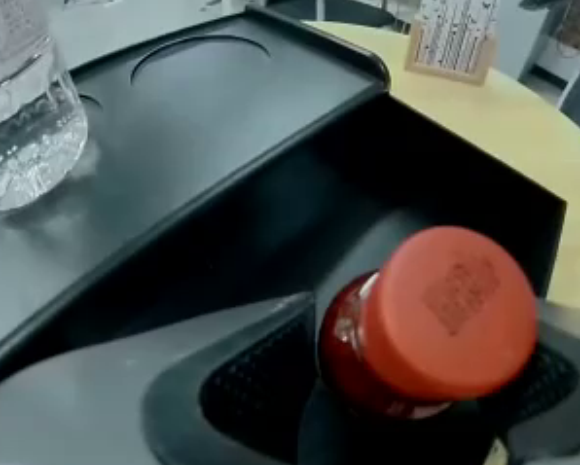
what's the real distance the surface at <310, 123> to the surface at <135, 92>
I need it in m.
0.096 m

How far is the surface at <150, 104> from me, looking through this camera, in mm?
136 mm

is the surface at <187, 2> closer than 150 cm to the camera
nope

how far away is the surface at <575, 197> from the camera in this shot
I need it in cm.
17.9 cm

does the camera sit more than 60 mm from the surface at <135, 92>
yep

